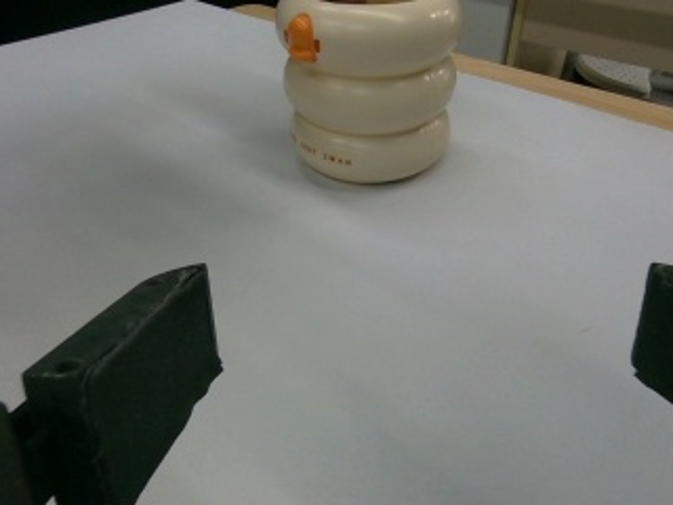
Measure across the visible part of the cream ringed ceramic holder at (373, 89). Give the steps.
Physical size ~ 9.2 cm
Opposite edges: (287, 92), (451, 92)
Apparent size = 451 - 287 = 164 px
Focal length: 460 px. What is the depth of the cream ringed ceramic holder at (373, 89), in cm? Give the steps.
Depth = focal length * physical size / apparent size = 460 * 9.2 / 164 = 25.8 cm
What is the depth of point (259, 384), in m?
0.179
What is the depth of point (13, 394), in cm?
17.5
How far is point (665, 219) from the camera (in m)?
0.257
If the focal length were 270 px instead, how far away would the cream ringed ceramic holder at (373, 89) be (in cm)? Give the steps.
Depth = focal length * physical size / apparent size = 270 * 9.2 / 164 = 15.1 cm
